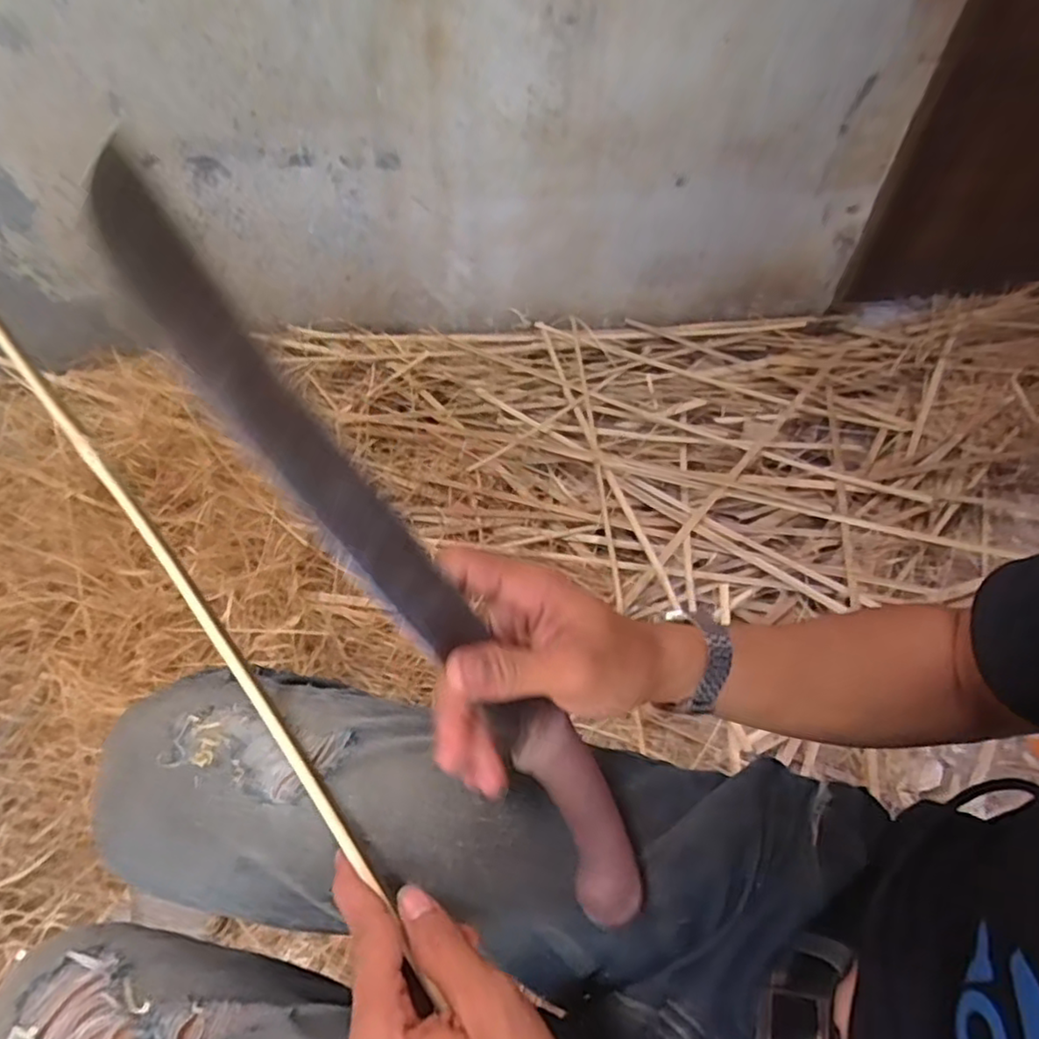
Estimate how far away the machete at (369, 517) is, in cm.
28.7
